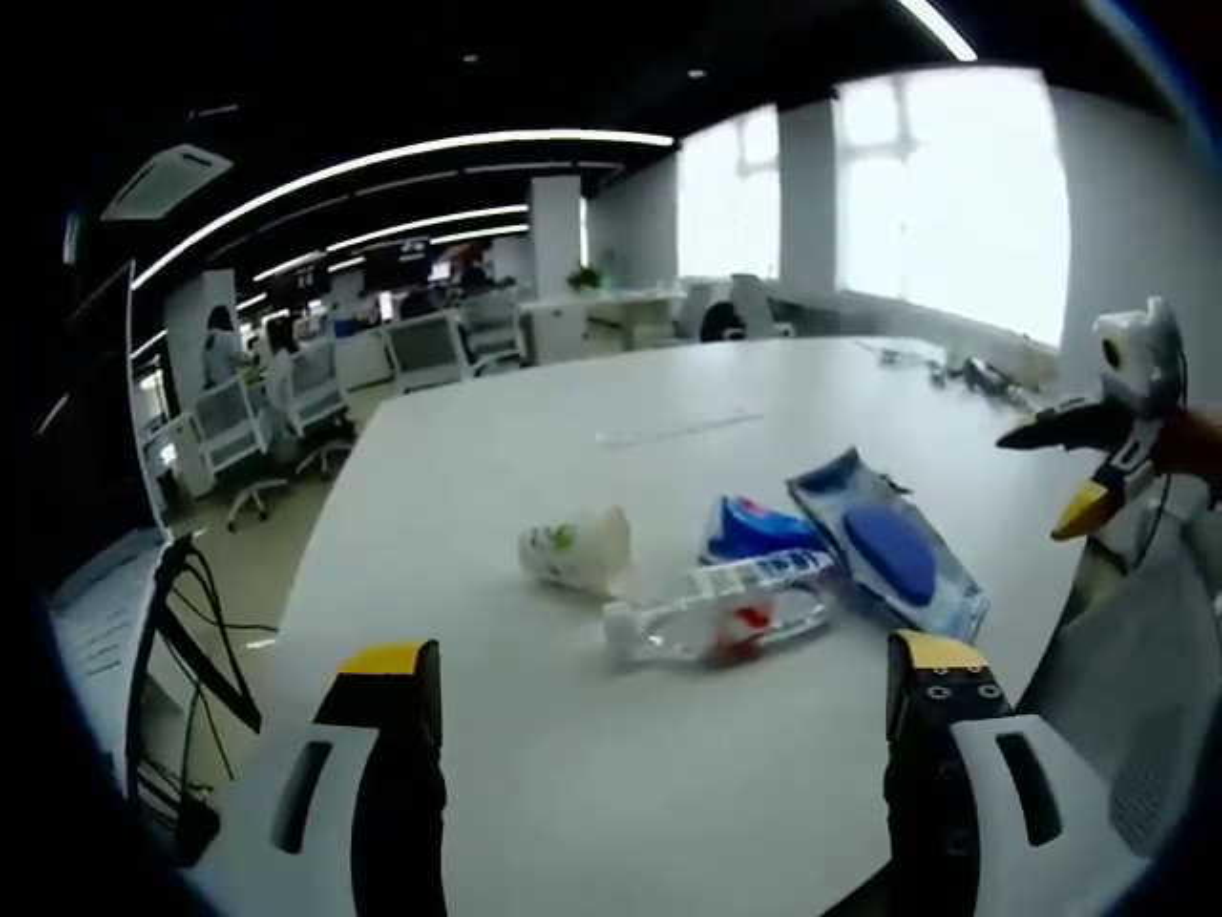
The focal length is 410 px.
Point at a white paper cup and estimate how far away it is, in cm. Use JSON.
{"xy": [575, 549], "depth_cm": 30.7}
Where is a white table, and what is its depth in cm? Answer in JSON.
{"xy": [631, 765], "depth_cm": 20.0}
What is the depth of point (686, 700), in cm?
24.2
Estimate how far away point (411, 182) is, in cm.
340.4
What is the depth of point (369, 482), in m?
0.52
